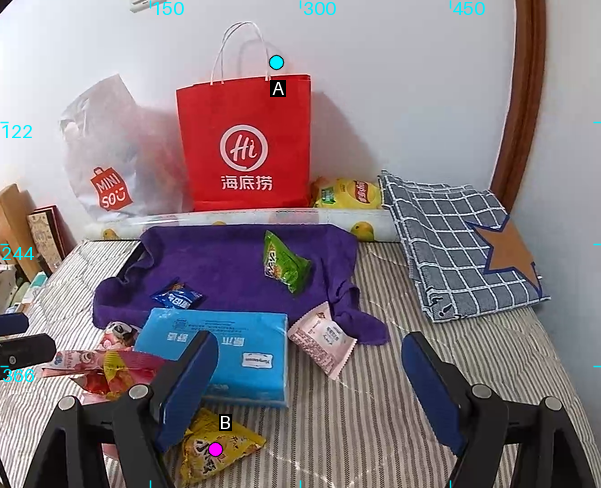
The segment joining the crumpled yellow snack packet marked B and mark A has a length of 23.1 inches.
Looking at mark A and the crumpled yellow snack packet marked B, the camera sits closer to the crumpled yellow snack packet marked B.
